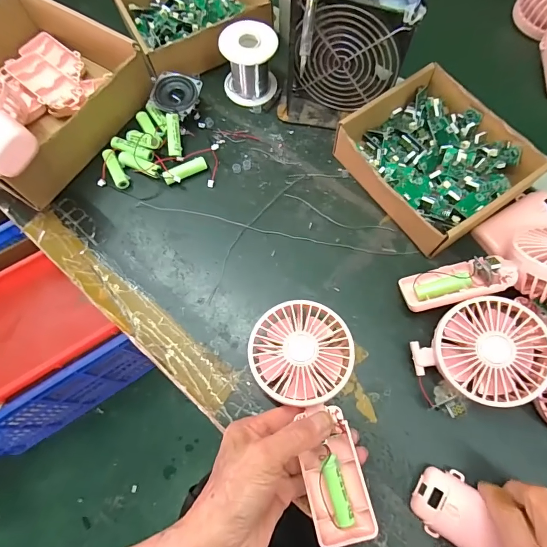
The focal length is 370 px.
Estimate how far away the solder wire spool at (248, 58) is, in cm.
43.9
